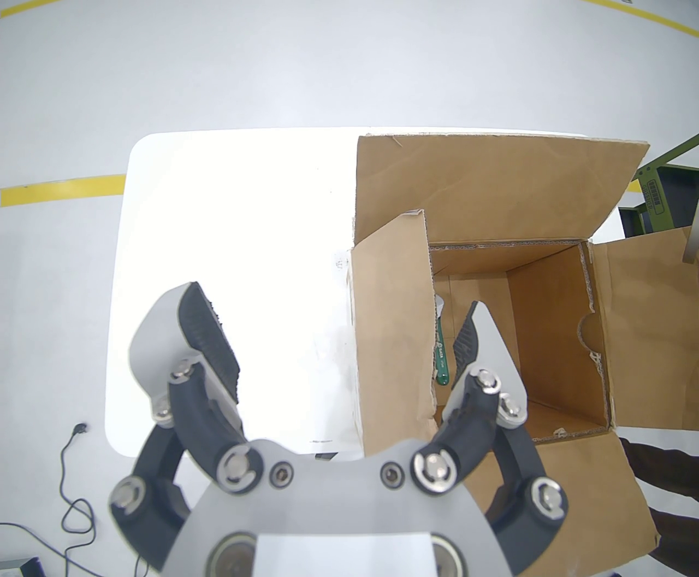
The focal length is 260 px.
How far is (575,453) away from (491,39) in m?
0.875

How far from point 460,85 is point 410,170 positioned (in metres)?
0.511

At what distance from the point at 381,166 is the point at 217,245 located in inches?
13.80

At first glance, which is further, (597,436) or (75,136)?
(75,136)

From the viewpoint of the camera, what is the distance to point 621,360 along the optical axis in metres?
0.289

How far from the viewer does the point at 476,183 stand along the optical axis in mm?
255

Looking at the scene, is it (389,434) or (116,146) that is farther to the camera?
(116,146)

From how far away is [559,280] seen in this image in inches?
14.18

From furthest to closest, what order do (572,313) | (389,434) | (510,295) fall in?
(510,295) > (572,313) > (389,434)

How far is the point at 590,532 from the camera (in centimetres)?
21.7

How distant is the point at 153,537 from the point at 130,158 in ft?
2.167

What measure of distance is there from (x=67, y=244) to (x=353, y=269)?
0.559 metres

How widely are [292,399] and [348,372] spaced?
0.104 meters

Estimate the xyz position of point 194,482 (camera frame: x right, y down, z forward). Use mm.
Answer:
(-238, 314, 409)

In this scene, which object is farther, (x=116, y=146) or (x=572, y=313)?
(x=116, y=146)

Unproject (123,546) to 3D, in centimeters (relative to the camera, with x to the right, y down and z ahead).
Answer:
(-35.9, 42.5, 38.1)

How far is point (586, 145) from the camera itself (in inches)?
9.05

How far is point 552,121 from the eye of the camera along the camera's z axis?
0.551 meters

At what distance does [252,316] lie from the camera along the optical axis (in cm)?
45.2

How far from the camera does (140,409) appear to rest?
1.382 feet

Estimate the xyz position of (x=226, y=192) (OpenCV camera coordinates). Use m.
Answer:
(-0.214, -0.187, 0.487)

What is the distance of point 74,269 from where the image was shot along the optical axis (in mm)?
456

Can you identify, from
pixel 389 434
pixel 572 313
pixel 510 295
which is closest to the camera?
pixel 389 434
